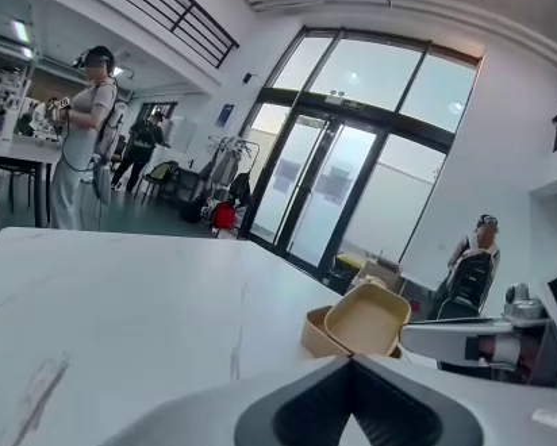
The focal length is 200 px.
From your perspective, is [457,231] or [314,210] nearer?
[457,231]

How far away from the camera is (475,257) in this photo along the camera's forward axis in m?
1.005

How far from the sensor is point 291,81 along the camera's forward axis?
12.506 feet

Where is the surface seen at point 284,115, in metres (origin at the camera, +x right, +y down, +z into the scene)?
(0.033, -1.985, 3.741)

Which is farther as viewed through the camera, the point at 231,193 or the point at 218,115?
the point at 218,115

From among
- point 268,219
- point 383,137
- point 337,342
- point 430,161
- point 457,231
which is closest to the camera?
point 337,342

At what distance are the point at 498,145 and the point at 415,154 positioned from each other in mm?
1190

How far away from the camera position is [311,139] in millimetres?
3339

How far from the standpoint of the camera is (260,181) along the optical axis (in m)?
3.630

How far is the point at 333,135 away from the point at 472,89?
7.798 ft

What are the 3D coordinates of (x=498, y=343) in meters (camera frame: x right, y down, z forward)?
(0.157, 0.087, 0.076)

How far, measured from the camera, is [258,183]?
3.632m

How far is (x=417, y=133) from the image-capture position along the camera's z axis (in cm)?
244.9

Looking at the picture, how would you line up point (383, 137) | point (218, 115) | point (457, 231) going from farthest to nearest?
point (218, 115), point (383, 137), point (457, 231)

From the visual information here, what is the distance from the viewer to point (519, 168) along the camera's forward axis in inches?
57.60

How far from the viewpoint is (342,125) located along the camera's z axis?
10.245 feet

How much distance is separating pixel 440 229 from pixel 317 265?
1.827 m

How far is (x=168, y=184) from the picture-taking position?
4.205 meters

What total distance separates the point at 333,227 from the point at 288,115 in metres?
2.151

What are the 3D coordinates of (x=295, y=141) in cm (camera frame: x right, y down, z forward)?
(24.0, -139.8, 349.5)

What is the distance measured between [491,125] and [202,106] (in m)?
5.403

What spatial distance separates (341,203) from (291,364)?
114.17 inches

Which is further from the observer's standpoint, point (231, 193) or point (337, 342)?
point (231, 193)
